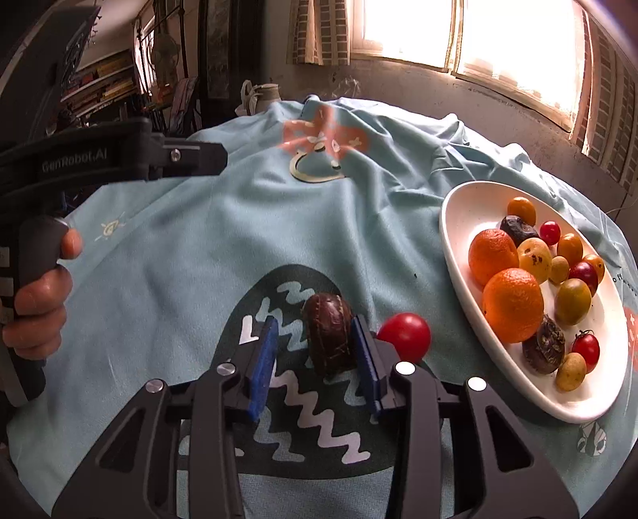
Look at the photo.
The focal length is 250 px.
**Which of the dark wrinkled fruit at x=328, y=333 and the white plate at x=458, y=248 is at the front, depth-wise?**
the dark wrinkled fruit

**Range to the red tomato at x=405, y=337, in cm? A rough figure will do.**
11cm

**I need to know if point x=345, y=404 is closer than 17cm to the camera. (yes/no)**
yes

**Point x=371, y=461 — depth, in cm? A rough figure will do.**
9cm

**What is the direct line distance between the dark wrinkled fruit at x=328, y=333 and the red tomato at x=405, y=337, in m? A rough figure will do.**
0.04m

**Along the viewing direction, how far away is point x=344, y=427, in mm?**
105mm

